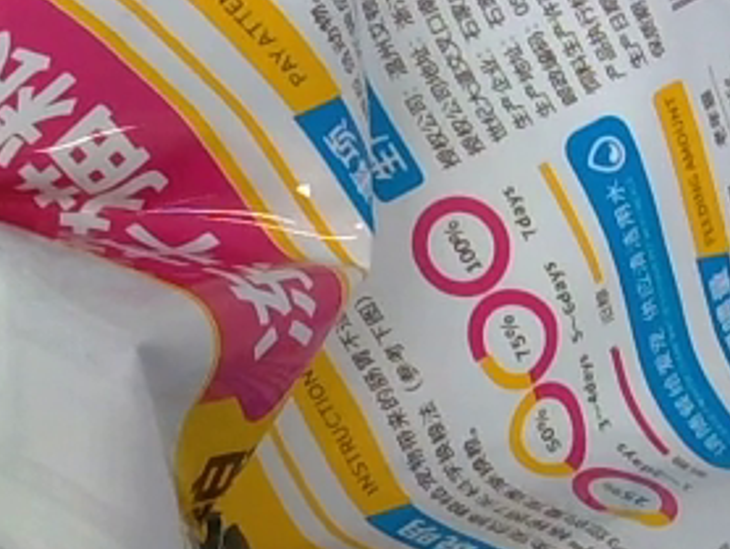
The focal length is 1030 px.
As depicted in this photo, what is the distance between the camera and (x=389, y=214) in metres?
0.195

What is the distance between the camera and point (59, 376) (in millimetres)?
113

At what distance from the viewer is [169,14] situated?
14.2 cm

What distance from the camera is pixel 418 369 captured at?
193 millimetres

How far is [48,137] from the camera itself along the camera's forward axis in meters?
0.133

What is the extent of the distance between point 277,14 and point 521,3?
7.6 cm

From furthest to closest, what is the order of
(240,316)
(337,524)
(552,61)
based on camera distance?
(552,61) > (337,524) > (240,316)

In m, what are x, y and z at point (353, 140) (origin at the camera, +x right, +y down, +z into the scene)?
(-0.002, -0.019, 0.154)

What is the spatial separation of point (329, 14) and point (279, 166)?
0.079 ft

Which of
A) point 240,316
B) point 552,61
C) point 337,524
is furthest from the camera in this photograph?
point 552,61

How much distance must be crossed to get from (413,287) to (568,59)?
0.183 ft

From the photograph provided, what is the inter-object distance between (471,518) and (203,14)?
3.84 inches

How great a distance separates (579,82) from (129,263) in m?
0.113

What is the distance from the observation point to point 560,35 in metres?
0.212

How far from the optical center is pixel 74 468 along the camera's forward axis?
10.6 centimetres

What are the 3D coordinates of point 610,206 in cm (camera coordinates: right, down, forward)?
(4.8, -1.3, 21.3)

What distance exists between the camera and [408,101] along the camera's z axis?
20.0cm

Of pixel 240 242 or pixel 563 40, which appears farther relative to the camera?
pixel 563 40

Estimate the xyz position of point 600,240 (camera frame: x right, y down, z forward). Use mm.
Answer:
(46, -6, 211)

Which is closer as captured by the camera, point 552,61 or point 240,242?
point 240,242

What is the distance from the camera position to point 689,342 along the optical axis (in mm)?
219

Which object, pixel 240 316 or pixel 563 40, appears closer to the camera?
pixel 240 316
